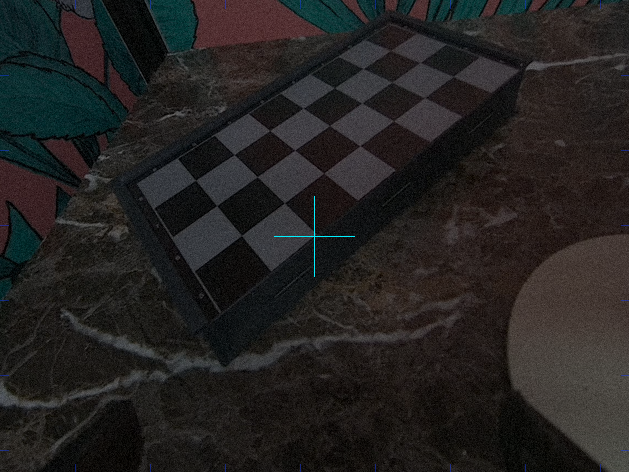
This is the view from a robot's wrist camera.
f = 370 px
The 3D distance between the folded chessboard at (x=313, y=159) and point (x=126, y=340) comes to 140 mm.
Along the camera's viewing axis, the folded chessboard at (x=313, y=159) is 211 mm out.
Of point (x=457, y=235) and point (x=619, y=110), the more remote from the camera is point (x=619, y=110).
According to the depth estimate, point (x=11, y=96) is 290 mm from the camera.
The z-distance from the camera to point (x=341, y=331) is 189 mm.
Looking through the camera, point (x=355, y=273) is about 206 mm away.
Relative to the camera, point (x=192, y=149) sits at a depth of 236 mm.
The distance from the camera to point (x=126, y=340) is 208 mm.
